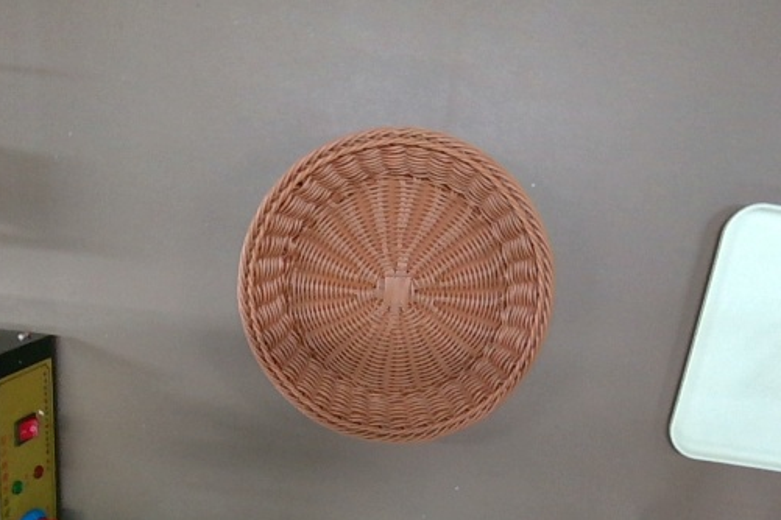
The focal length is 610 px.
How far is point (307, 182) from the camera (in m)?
0.553
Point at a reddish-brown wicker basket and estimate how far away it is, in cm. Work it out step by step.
Pixel: (398, 274)
Endpoints: (239, 284), (552, 284)
Apparent size = 552 - 239 = 313 px
Physical size ~ 29.0 cm
Depth = focal length * physical size / apparent size = 610 * 29.0 / 313 = 56.5 cm
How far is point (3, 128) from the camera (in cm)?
59.0
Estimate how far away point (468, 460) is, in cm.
65.0
